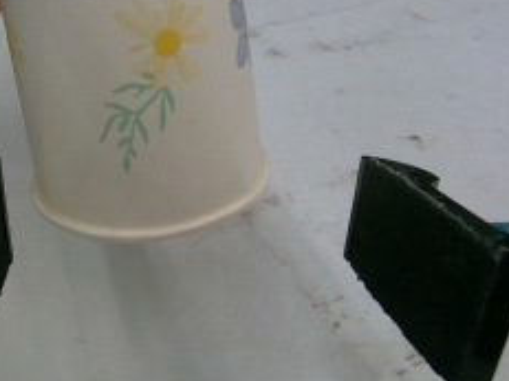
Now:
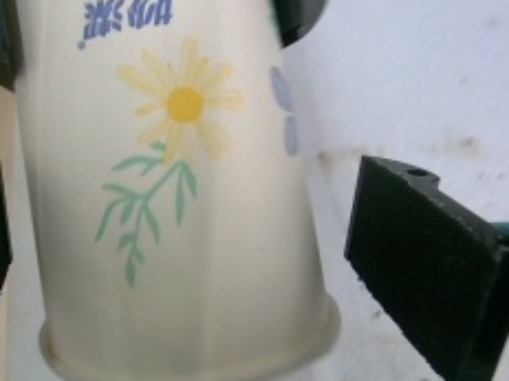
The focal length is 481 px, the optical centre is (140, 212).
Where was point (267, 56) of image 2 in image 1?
moved
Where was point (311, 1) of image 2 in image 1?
moved
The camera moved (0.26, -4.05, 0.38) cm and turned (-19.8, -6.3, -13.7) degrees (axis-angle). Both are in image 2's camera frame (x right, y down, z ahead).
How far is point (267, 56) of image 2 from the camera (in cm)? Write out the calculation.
Same point in image 1: it moved, so can't triangulate
Depth by eye ≈ 8.2 cm
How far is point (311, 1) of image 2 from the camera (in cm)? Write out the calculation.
Same point in image 1: it moved, so can't triangulate
Depth by eye ≈ 10.1 cm
